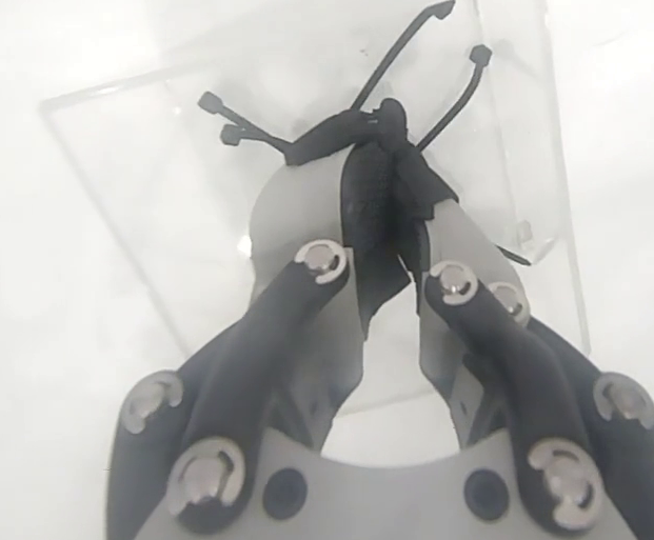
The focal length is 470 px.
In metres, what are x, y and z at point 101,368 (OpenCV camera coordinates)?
(-0.074, 0.029, 0.184)

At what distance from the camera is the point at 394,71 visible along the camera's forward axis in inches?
4.60

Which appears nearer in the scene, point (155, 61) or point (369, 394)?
point (155, 61)

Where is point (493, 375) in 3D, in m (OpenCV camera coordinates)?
(0.027, 0.016, 0.077)

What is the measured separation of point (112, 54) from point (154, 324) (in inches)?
3.45

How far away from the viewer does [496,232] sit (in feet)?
0.47

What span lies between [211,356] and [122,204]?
3.10 inches

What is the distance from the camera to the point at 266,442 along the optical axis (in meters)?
0.07

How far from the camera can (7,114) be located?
133mm

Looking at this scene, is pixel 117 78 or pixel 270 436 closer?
pixel 270 436

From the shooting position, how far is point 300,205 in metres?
0.10

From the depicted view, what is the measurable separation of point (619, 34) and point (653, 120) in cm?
2.9

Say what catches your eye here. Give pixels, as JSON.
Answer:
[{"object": "clear tray", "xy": [529, 134]}, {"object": "black zip ties", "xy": [390, 61]}]

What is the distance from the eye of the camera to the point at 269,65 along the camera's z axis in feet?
0.39

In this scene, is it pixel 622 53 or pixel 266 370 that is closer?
pixel 266 370

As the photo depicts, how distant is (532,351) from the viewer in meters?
0.08

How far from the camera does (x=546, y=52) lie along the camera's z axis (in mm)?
111

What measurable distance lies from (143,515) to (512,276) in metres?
0.07
